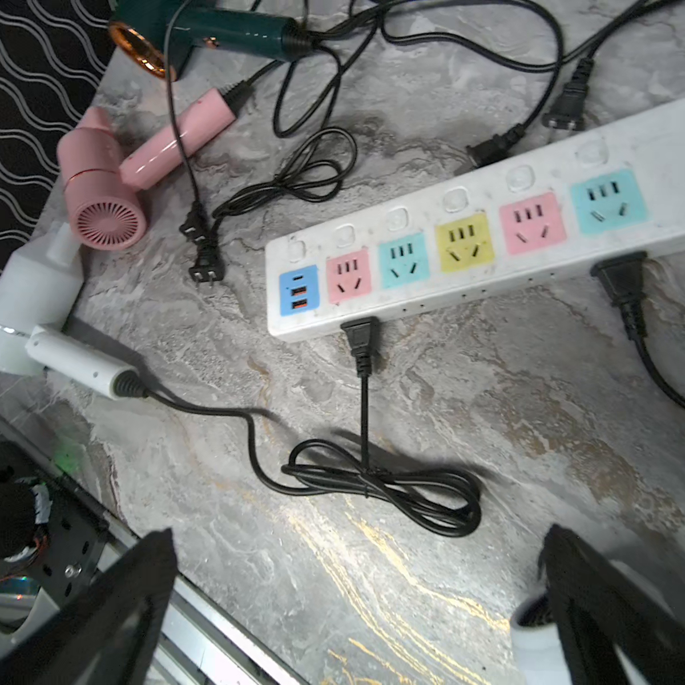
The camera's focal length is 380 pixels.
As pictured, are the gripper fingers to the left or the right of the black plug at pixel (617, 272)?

left

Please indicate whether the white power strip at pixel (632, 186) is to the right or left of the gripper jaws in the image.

right

